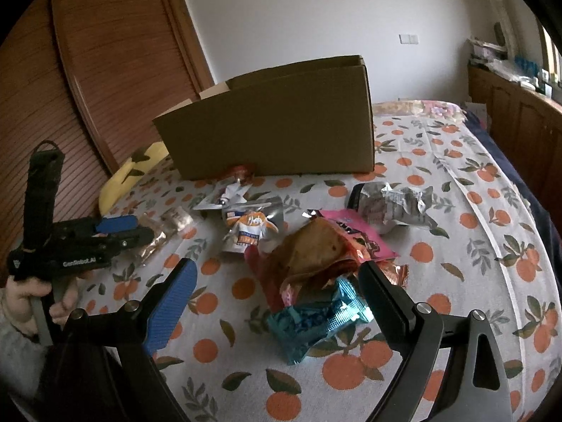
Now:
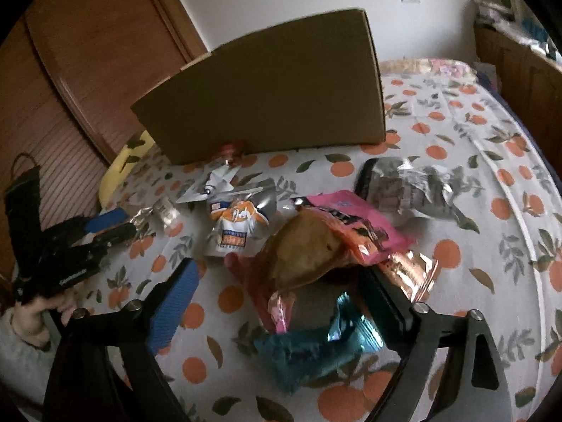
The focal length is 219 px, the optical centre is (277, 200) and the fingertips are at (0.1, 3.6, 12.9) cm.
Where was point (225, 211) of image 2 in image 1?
[240, 217]
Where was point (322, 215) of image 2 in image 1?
[332, 223]
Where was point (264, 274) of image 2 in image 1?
[278, 265]
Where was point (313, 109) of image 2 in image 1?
[317, 142]
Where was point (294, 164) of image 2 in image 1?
[298, 186]
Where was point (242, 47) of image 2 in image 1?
[255, 86]
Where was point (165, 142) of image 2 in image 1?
[180, 159]
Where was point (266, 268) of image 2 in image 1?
[282, 260]
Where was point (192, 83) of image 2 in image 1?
[209, 111]
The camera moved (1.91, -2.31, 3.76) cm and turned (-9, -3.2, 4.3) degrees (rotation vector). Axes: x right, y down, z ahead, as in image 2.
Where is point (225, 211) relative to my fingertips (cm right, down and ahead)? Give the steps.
Same point in image 1: (240, 217)
Lens distortion: small
Without the rotation = (240, 217) rotated by (9, 3.2, -4.3) degrees = (253, 185)
Parallax in x = 253 − 225 = 28 px
Pixels from centre = 253 − 277 = -24 px
Depth = (focal length × move right − pixels from centre × move ahead) ÷ parallax = (219 × 1.91 − (-24) × 3.76) ÷ 28 = (418.29 − (-90.24)) ÷ 28 = 508.53 ÷ 28 = 18.2 cm
Right of the camera = (x − centre x) × depth ÷ focal length = (225 − 277) × 18.2 ÷ 219 = -4.3 cm
Down from the camera = (y − centre y) × depth ÷ focal length = (211 − 200) × 18.2 ÷ 219 = 0.9 cm
Offset = (right, down, depth) − fingertips = (-4.3, 0.9, 18.2) − (0.1, 3.6, 12.9) = (-4.4, -2.7, 5.3) cm
Between the fingers? no
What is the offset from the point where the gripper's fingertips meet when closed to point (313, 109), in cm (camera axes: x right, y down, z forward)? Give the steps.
Same point in image 1: (317, 142)
Lens distortion: small
Without the rotation = (317, 142) rotated by (9, 3.2, -4.3) degrees = (326, 99)
Parallax in x = 326 − 313 = 13 px
Pixels from centre = 326 − 277 = 49 px
Depth = (focal length × move right − pixels from centre × move ahead) ÷ parallax = (219 × 1.91 − 49 × 3.76) ÷ 13 = (418.29 − 184.24) ÷ 13 = 234.05 ÷ 13 = 18.0 cm
Right of the camera ≈ 3.2 cm
Down from the camera ≈ -8.1 cm
Offset = (right, down, depth) − fingertips = (3.2, -8.1, 18.0) − (0.1, 3.6, 12.9) = (3.1, -11.7, 5.1) cm
Between the fingers? no
